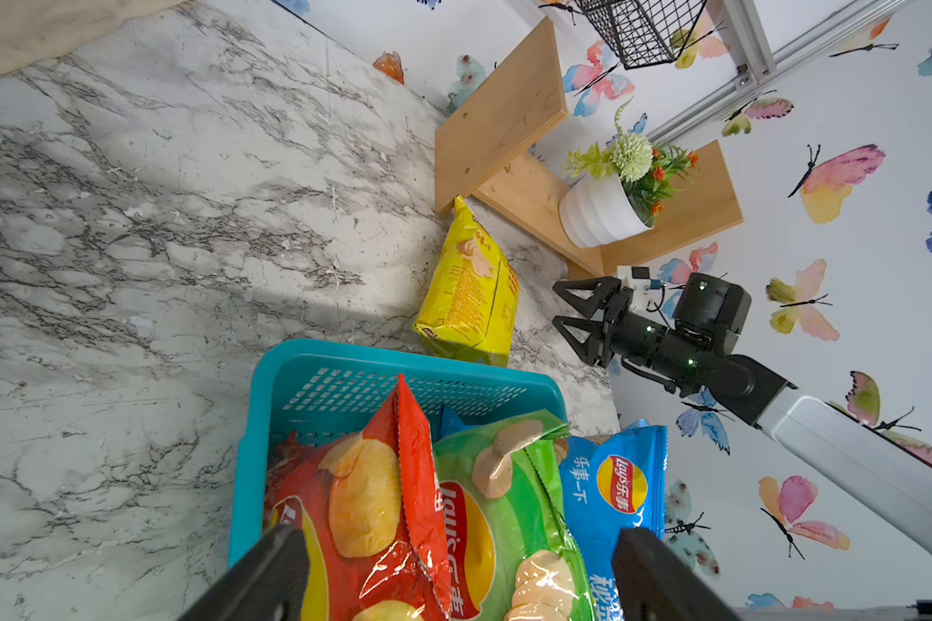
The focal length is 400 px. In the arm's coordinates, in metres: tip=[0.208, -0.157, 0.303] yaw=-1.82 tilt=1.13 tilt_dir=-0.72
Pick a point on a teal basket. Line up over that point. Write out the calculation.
Teal basket: at (320, 386)
Going straight down, the gripper lands at: (172, 540)
Error right in the picture ≈ 0.061 m
Error up in the picture ≈ 0.102 m
Picture right, in the arm's axes = (cos(yaw), sin(yaw)) = (cos(-1.82), sin(-1.82)) = (-0.247, -0.969)
Picture up, in the arm's axes = (-sin(yaw), cos(yaw)) = (0.969, -0.247)
Move = error right × picture right + error up × picture up = 0.061 × (-0.247, -0.969) + 0.102 × (0.969, -0.247) = (0.084, -0.084) m
Goal = tip + move = (0.208, -0.157) + (0.084, -0.084) = (0.292, -0.241) m
Length of the move = √(0.084² + (-0.084)²) = 0.119 m
Lined up before moving (within 0.02 m)? 0.119 ≥ 0.02, so no
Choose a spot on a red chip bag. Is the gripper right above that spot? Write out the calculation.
Red chip bag: at (352, 490)
Going straight down, the gripper lands at: (172, 540)
Error right in the picture ≈ 0.028 m
Error up in the picture ≈ 0.020 m
Picture right, in the arm's axes = (cos(yaw), sin(yaw)) = (cos(-1.82), sin(-1.82)) = (-0.247, -0.969)
Picture up, in the arm's axes = (-sin(yaw), cos(yaw)) = (0.969, -0.247)
Move = error right × picture right + error up × picture up = 0.028 × (-0.247, -0.969) + 0.020 × (0.969, -0.247) = (0.012, -0.032) m
Goal = tip + move = (0.208, -0.157) + (0.012, -0.032) = (0.220, -0.189) m
Length of the move = √(0.012² + (-0.032)²) = 0.034 m
Lined up (within 0.02 m)? 0.034 ≥ 0.02, so no
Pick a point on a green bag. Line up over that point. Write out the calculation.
Green bag: at (520, 580)
Going straight down, the gripper lands at: (172, 540)
Error right in the picture ≈ 0.146 m
Error up in the picture ≈ -0.020 m
Picture right, in the arm's axes = (cos(yaw), sin(yaw)) = (cos(-1.82), sin(-1.82)) = (-0.247, -0.969)
Picture up, in the arm's axes = (-sin(yaw), cos(yaw)) = (0.969, -0.247)
Move = error right × picture right + error up × picture up = 0.146 × (-0.247, -0.969) + (-0.020) × (0.969, -0.247) = (-0.055, -0.137) m
Goal = tip + move = (0.208, -0.157) + (-0.055, -0.137) = (0.153, -0.294) m
Length of the move = √((-0.055)² + (-0.137)²) = 0.148 m
Lined up before moving (within 0.02 m)? 0.148 ≥ 0.02, so no
